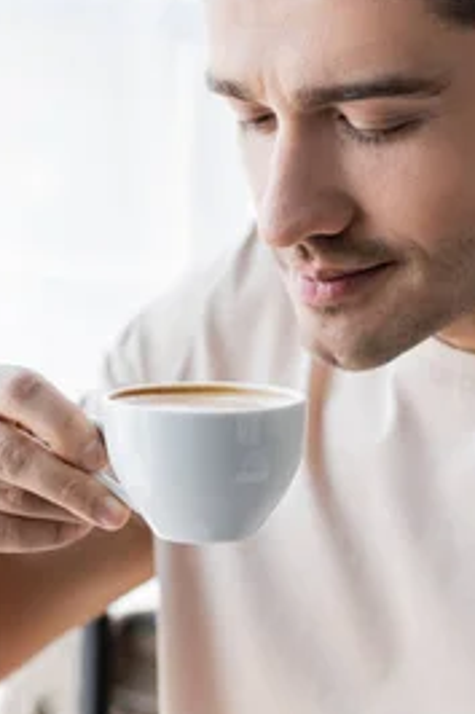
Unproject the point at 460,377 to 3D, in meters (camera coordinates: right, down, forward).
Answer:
(0.16, 0.01, 1.13)

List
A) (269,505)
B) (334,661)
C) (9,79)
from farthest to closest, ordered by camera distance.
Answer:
(9,79)
(334,661)
(269,505)

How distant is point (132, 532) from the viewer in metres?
1.25

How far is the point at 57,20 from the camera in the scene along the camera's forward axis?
1550 millimetres

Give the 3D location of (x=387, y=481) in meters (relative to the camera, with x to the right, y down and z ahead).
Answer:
(0.11, 0.09, 1.14)

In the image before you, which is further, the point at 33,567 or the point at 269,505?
the point at 33,567

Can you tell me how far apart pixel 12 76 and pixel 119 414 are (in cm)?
77

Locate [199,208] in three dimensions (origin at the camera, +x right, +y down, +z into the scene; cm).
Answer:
(-4, -16, 177)

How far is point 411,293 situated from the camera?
1008mm

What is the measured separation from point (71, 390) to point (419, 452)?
1.93ft

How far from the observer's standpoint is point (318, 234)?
0.98 meters

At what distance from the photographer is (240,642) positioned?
1.18 m

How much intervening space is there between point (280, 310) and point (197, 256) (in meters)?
0.55

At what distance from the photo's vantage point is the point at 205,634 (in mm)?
1207

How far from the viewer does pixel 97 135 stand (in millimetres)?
1616

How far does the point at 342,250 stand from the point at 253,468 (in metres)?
0.22

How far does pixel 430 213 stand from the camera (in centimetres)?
99

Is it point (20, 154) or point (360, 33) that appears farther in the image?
point (20, 154)

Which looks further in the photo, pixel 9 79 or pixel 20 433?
pixel 9 79

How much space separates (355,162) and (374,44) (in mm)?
77

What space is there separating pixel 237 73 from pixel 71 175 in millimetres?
634

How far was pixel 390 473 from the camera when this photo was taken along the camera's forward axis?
1143mm

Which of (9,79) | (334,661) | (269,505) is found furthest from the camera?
(9,79)
